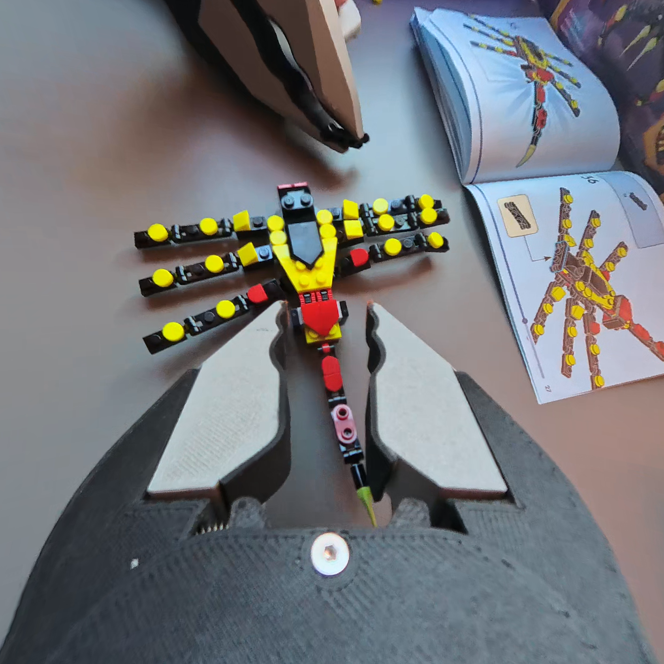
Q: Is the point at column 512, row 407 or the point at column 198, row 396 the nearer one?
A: the point at column 198, row 396
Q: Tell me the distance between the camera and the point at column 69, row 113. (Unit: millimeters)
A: 179 mm
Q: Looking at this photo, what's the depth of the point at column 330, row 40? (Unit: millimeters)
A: 145 mm
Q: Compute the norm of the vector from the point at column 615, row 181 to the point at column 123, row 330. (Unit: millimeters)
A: 285 mm
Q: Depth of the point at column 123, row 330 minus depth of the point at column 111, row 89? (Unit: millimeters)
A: -35 mm
